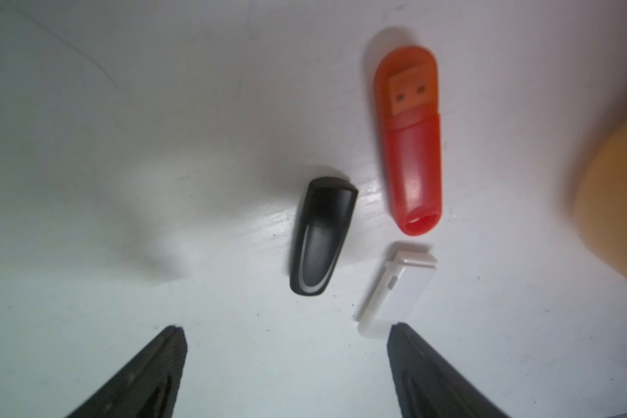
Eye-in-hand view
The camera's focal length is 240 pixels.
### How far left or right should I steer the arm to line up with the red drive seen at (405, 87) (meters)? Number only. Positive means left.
-0.033

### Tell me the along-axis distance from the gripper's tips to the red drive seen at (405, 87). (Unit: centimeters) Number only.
1.3

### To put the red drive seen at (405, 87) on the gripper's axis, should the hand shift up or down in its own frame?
up

